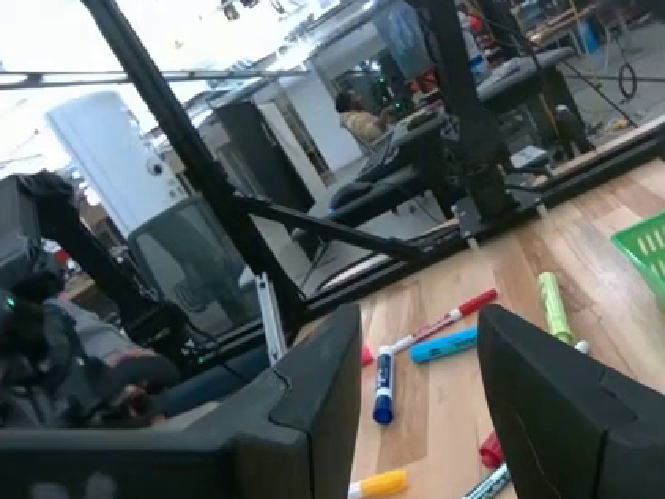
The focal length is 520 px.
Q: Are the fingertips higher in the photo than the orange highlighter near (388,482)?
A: Yes.
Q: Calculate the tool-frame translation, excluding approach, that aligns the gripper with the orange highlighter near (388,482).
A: Move the gripper 0.2 cm to the right and 24.9 cm down.
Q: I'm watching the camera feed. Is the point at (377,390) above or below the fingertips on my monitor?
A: In the photo, the point at (377,390) is below the fingertips.
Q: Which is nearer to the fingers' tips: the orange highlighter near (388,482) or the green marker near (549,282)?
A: The orange highlighter is nearest.
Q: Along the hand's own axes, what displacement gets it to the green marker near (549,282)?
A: The fingertips will meet the green marker near (549,282) after a gripper-frame move of 16.3 cm to the right, 16.5 cm down and 35.9 cm forward.
